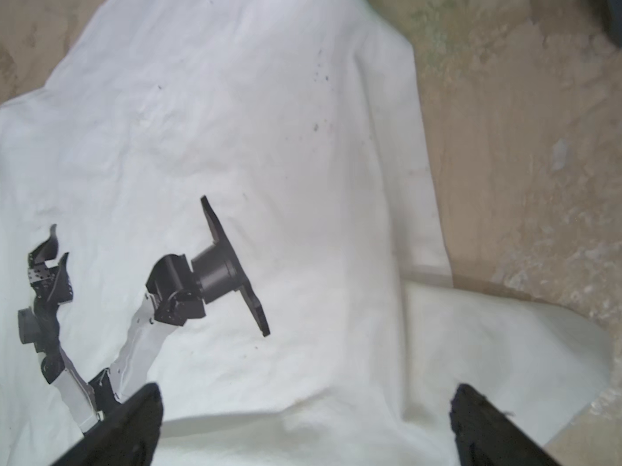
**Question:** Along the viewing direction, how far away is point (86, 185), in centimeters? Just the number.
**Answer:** 30

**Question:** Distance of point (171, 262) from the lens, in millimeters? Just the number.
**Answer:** 257

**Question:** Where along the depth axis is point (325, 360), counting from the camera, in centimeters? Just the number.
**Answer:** 21

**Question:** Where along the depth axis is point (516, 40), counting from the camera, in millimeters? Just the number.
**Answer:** 176

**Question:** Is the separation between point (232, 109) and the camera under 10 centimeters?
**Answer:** No.

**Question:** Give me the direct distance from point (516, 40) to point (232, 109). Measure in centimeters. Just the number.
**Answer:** 19

